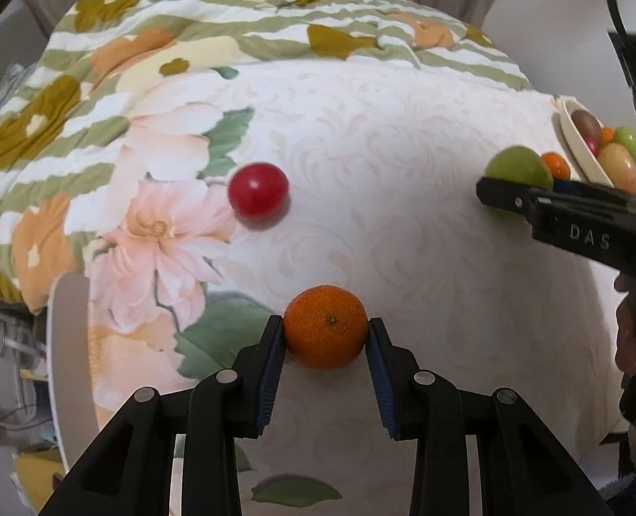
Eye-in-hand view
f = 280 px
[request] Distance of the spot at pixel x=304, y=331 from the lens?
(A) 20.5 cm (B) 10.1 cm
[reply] B
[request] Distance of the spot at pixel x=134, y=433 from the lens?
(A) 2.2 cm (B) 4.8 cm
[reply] B
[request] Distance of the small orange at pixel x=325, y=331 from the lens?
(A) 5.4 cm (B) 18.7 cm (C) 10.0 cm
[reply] C
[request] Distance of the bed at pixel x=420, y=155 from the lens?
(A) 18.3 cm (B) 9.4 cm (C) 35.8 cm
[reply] A
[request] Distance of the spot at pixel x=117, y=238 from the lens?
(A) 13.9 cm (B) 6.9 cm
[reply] A
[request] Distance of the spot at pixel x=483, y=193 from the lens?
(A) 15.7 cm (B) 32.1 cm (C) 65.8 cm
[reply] A
